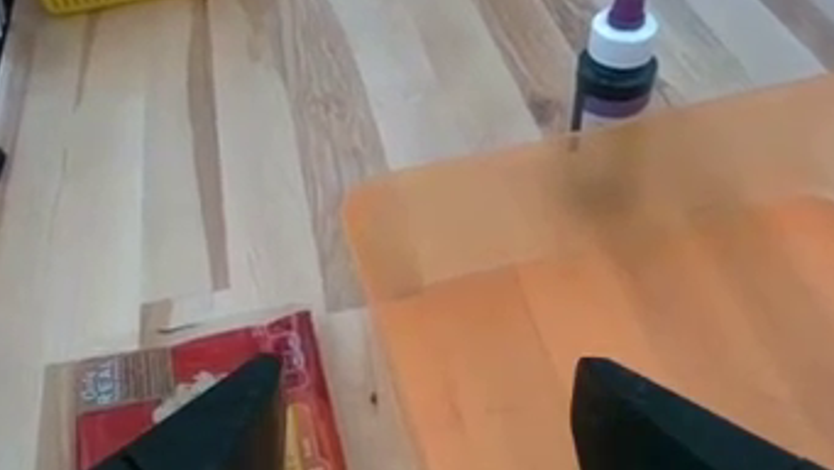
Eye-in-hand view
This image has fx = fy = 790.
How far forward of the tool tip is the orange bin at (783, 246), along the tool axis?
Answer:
10.1 inches
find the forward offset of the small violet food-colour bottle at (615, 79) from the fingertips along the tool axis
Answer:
10.1 inches
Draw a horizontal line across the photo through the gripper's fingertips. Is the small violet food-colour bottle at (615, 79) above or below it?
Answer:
Above
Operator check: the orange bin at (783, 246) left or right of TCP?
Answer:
Right
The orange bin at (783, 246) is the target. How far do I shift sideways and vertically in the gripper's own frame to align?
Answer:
Right: 7.5 inches / down: 2.8 inches
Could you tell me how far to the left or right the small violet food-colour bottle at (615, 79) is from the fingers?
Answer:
Right: 4.0 inches
